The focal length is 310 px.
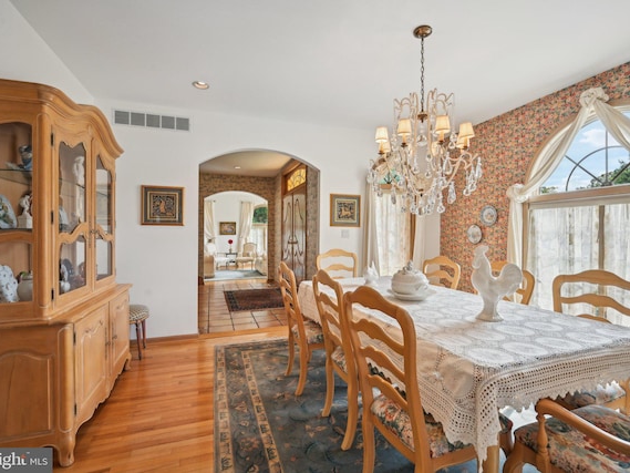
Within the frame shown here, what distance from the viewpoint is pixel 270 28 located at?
7.25ft

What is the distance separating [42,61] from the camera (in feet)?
8.08

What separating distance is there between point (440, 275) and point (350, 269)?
956 mm

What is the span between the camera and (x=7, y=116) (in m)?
1.69

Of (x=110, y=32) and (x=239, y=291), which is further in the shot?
(x=239, y=291)

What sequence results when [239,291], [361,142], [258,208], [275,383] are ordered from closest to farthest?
1. [275,383]
2. [361,142]
3. [239,291]
4. [258,208]

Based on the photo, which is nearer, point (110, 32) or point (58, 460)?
point (58, 460)

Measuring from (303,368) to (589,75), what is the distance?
3.65m

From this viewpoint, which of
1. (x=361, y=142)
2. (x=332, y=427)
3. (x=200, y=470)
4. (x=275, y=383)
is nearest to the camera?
(x=200, y=470)

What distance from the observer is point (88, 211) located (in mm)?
2312

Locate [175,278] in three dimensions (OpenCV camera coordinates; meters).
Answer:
(-1.66, 0.50, 3.76)

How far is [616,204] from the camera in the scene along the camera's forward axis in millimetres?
2596

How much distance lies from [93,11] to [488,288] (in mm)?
3026

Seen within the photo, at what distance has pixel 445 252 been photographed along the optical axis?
4.61m

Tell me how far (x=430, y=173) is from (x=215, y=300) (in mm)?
4981

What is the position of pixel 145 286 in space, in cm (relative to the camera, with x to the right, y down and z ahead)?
(-195, 58, 366)

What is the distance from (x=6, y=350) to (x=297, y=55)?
2.69m

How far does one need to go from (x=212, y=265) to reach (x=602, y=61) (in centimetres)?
874

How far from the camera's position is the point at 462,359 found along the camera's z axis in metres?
1.14

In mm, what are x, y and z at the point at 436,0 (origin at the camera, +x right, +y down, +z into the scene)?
(761, -1466, 1869)

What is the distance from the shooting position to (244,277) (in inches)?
365

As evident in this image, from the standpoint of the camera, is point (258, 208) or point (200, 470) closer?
point (200, 470)

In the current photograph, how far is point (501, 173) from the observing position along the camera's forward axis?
3.69 meters
